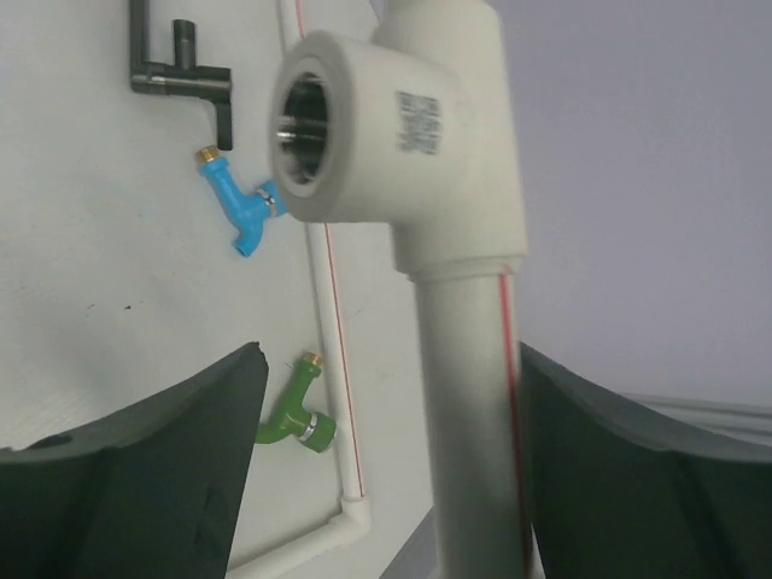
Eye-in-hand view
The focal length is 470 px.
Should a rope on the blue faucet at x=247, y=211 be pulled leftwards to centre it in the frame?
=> no
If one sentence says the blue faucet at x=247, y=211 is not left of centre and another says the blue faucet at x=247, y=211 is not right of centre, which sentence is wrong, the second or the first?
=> the first
